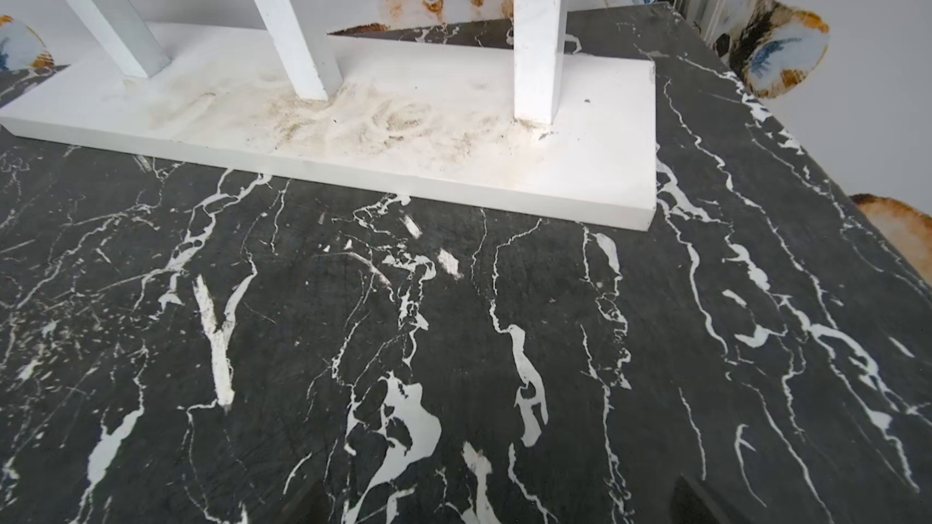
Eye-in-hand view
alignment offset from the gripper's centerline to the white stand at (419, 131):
left: 6 cm; up: 7 cm
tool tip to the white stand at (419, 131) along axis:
20 cm
